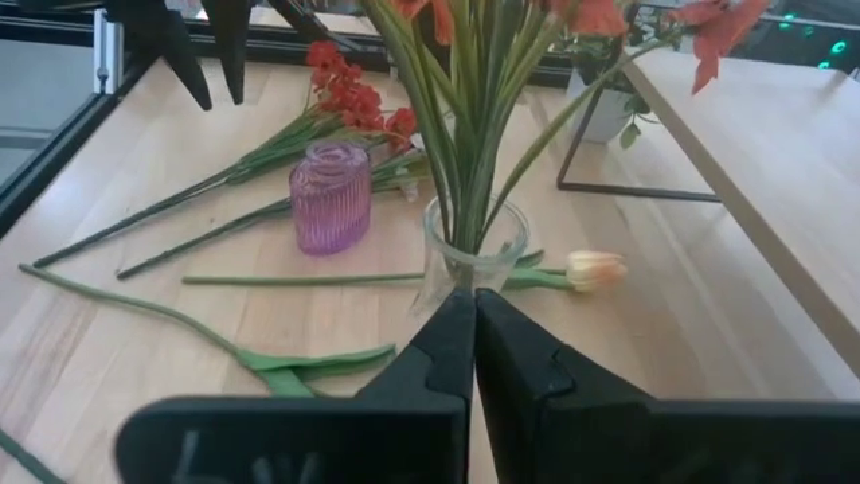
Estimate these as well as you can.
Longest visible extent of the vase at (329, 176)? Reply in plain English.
Best guess, 85mm.
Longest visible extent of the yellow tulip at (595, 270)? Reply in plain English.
Best guess, 46mm.
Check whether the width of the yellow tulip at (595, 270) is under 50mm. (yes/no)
yes
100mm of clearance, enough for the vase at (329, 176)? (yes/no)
yes
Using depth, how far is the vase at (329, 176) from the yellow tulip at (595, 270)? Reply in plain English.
Best guess: 211mm.
